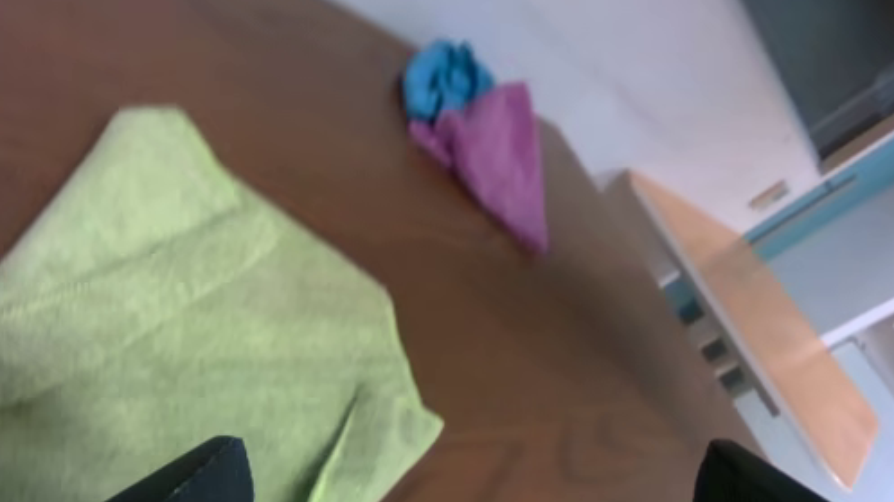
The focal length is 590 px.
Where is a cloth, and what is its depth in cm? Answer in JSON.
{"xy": [482, 141], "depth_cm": 63.1}
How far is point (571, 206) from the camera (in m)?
0.888
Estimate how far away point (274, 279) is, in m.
0.339
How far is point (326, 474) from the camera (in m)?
0.271
